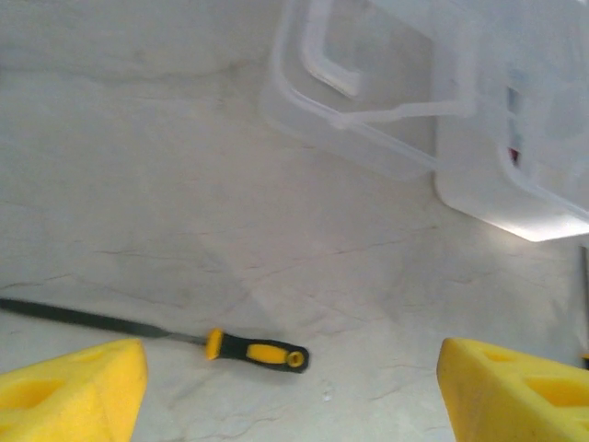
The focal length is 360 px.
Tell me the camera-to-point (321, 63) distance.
That's 288 millimeters.

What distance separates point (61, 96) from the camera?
The camera is 202 millimeters from point (61, 96).

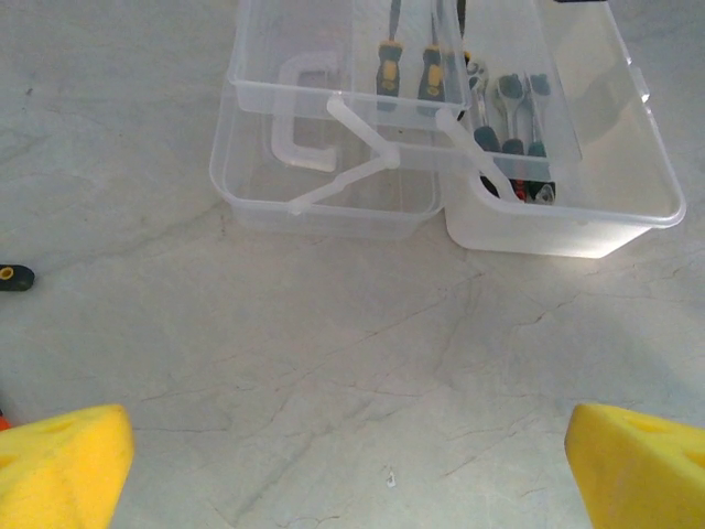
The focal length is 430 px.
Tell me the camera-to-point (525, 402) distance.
That's 293 millimeters.

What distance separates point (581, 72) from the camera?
The camera is 411 millimeters from point (581, 72).

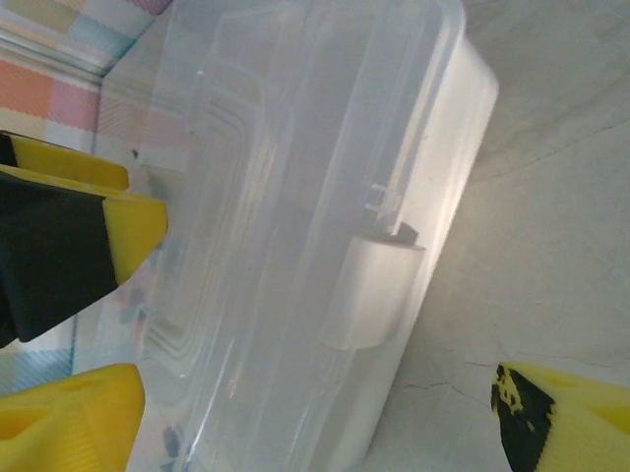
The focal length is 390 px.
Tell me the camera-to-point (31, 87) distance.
That's 721 millimeters.

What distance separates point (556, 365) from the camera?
The camera is 173 millimeters from point (556, 365).

